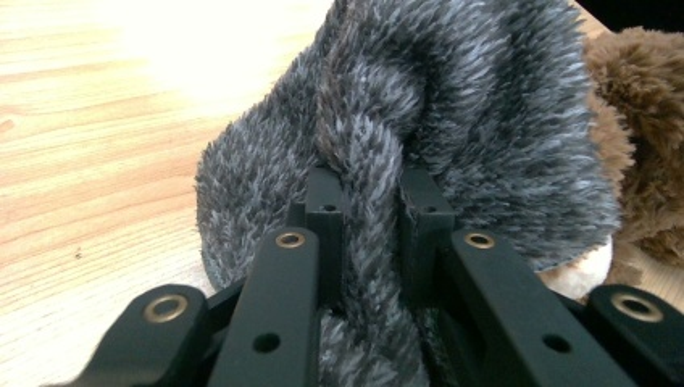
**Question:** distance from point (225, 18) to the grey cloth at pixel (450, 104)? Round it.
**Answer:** 0.25 meters

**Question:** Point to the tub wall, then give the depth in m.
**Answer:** I don't see any tub wall in this image.

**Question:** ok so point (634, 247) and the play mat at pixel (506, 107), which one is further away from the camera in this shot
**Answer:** The camera can't see the play mat from here.

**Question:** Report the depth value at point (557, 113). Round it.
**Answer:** 0.09 meters

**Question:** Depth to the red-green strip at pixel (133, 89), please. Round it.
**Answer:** I can't spot any red-green strip.

